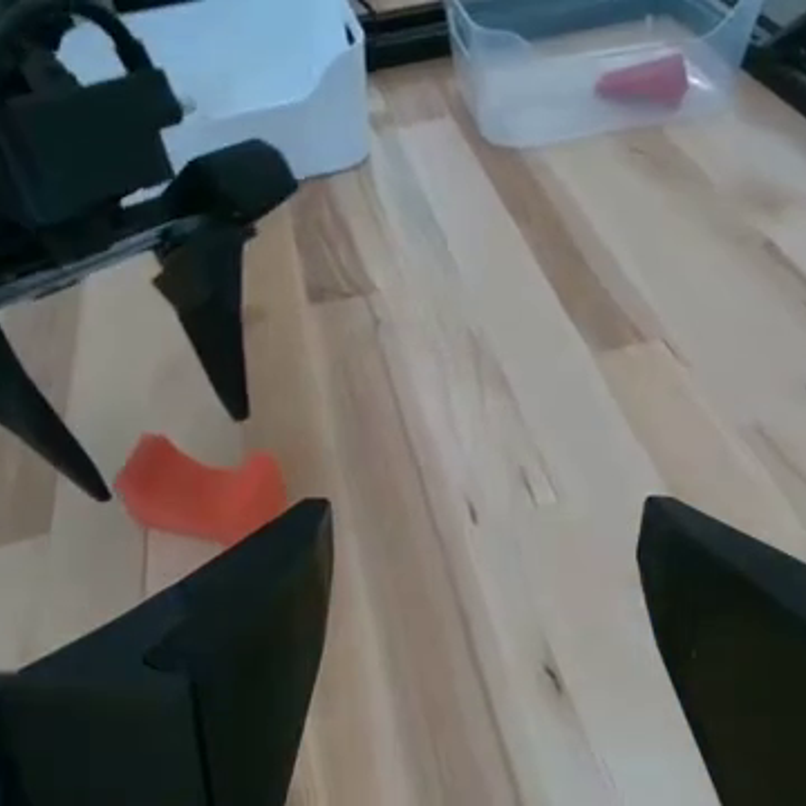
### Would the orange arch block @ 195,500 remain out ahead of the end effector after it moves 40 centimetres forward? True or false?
false

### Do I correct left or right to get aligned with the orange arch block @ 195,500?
In the photo, the orange arch block @ 195,500 is found to the left of the gripper.

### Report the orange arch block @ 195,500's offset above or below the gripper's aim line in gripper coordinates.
The gripper's vertical error to the orange arch block @ 195,500, expressed in its own frame, is 8.5 centimetres down.

